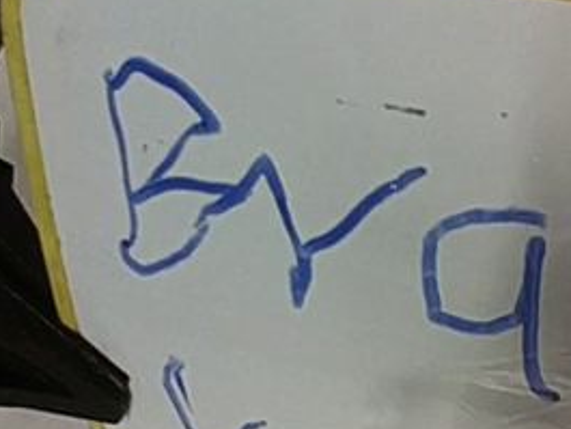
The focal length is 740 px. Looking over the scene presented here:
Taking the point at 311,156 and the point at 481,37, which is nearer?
the point at 481,37

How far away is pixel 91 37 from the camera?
0.15 meters

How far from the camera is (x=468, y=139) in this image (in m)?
0.12

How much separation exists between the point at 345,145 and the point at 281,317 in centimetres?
4.6

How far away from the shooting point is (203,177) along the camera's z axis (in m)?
0.15

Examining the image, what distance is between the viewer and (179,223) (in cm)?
16.0

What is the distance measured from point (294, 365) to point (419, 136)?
66 millimetres

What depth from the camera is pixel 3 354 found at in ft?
0.69

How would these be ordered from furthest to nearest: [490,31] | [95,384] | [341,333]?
[95,384]
[341,333]
[490,31]

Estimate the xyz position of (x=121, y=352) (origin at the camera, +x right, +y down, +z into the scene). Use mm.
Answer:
(-44, 37, 194)

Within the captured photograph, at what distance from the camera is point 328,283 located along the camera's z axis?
14.9cm

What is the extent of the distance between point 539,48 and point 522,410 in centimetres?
7.6

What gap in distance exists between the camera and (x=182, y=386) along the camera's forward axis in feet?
0.62

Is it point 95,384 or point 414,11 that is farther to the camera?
point 95,384

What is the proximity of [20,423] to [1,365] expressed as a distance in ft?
0.41

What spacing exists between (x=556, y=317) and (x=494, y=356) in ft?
0.05

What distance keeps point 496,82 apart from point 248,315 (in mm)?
79

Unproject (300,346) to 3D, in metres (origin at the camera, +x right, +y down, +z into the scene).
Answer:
(0.003, 0.029, 0.162)

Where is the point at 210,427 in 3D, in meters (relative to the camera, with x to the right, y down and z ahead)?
(-0.020, 0.057, 0.193)

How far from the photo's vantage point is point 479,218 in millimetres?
127

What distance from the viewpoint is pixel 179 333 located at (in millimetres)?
179

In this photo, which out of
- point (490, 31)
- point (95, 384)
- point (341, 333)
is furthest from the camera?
point (95, 384)

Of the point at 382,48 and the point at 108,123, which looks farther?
the point at 108,123
